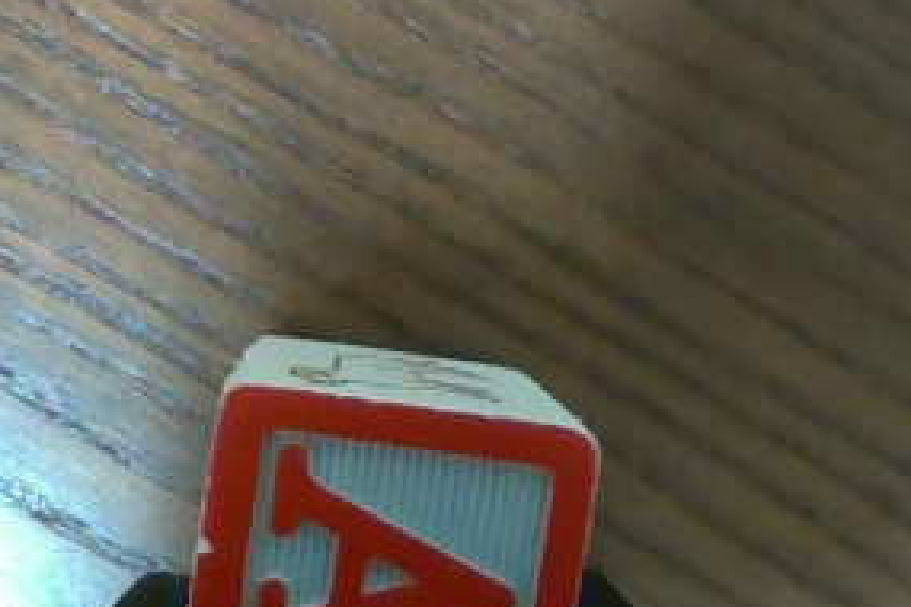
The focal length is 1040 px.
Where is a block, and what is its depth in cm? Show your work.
Position in the image: (404, 468)
Opposite edges: (202, 538), (575, 591)
Size in pixels = sqrt((575 - 202)^2 + (591 - 538)^2) = 377 px
Actual size: about 2.9 cm
Depth = focal length * actual size / size in pixels = 1040 * 2.9 / 377 = 8.0 cm
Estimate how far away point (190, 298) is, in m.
0.11
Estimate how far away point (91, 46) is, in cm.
10.7
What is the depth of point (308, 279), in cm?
10.9
